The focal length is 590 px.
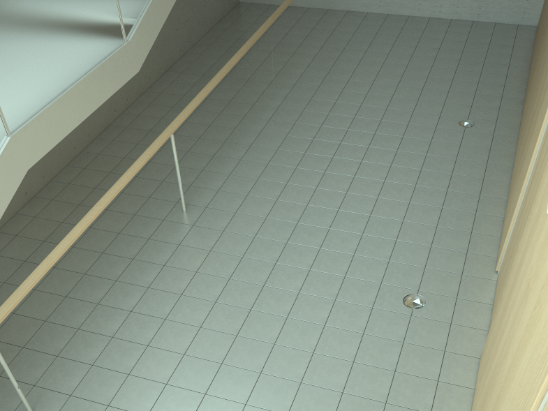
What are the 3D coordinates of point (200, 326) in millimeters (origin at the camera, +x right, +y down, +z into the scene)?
(-611, 960, 4829)

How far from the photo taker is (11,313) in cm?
503

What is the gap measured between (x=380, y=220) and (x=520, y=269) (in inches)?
102

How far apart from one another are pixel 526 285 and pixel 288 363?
79.0 inches

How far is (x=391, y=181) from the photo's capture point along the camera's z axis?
6.57 m

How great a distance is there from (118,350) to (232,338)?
0.92 meters

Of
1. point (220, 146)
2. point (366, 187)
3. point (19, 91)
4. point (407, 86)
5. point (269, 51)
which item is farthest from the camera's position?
point (269, 51)

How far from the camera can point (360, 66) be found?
29.5 feet

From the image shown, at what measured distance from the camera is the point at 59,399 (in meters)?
4.21

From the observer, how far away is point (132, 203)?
6388mm

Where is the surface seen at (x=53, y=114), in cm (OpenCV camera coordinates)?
(-149, -58, 435)

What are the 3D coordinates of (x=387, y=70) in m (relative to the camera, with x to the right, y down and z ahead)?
(1.52, -1.71, 8.85)

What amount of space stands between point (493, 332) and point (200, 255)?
2.76 metres

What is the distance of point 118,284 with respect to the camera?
531cm

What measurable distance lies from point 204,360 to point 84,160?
3.49 metres

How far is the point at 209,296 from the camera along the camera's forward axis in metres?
5.13

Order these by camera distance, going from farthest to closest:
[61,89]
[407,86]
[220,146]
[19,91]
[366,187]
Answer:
1. [407,86]
2. [220,146]
3. [366,187]
4. [61,89]
5. [19,91]

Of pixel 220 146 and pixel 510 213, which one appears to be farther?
pixel 220 146

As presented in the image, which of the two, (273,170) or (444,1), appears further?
(444,1)

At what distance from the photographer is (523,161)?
539 cm

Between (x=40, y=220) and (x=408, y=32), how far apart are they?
6.26 metres

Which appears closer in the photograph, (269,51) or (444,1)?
(269,51)

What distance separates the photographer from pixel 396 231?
583 centimetres
